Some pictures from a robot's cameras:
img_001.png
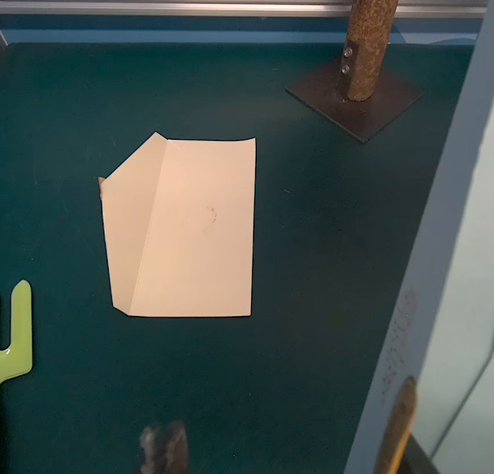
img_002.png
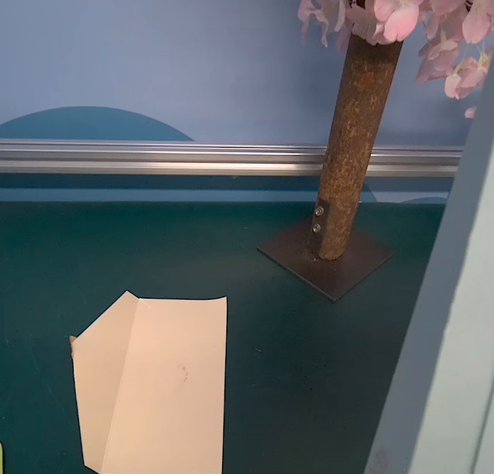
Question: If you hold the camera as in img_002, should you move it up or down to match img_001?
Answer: down

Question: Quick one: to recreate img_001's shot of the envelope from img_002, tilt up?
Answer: no

